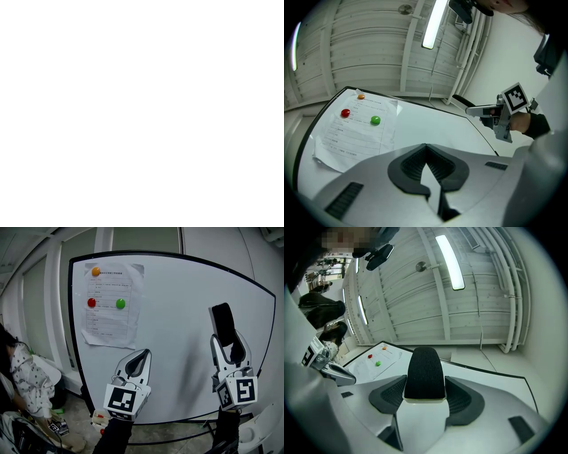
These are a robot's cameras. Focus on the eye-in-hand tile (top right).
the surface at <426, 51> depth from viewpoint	1.094 m
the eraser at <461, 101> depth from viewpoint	0.222 m
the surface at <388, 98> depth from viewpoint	0.312 m
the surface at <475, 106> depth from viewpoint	0.184 m
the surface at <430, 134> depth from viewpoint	0.268 m
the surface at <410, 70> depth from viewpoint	1.265 m
